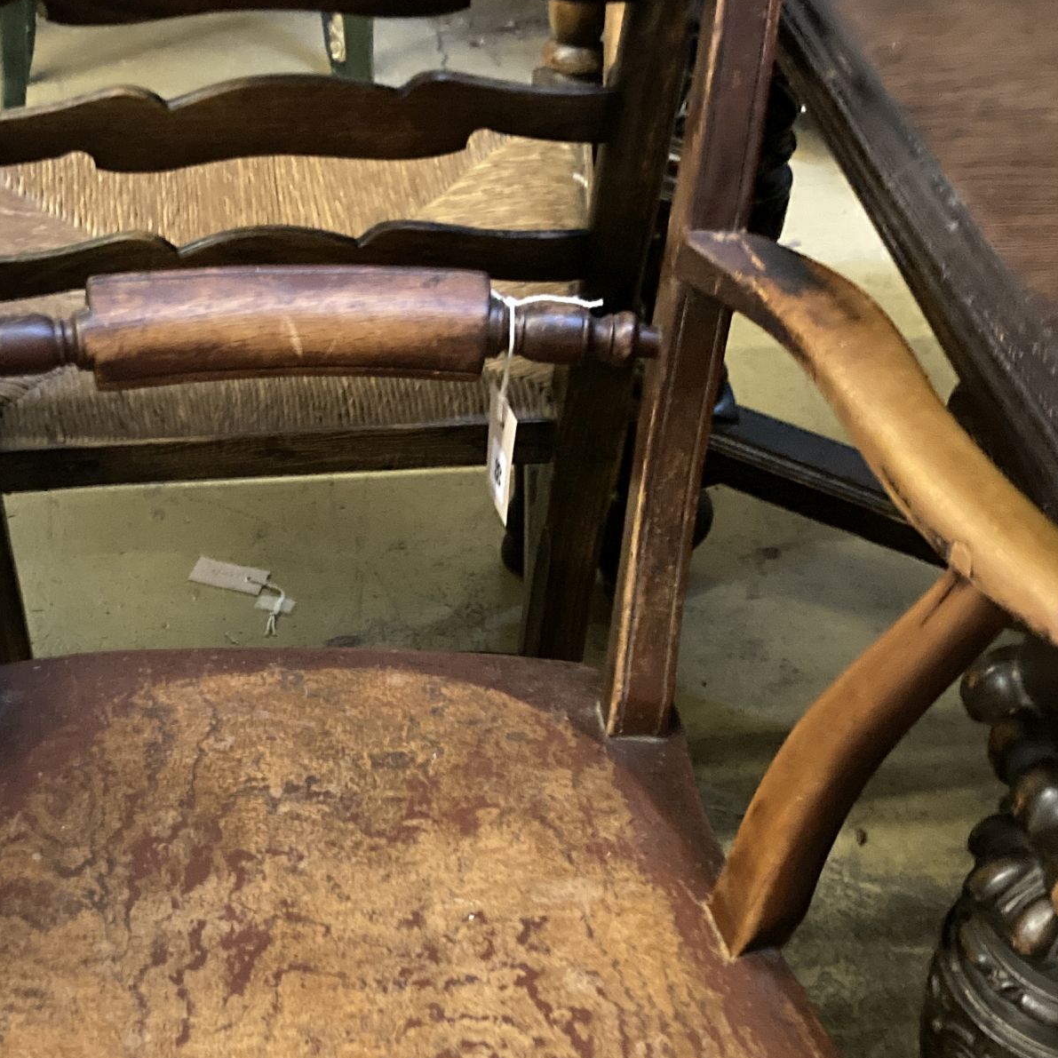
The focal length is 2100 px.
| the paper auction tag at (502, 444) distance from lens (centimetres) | 115.4 |
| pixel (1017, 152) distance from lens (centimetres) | 97.3 |
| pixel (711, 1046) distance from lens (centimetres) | 97.9 |
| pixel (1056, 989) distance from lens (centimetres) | 98.1 |
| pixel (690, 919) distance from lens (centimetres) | 104.1 |
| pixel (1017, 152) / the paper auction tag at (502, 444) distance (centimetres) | 30.9 |
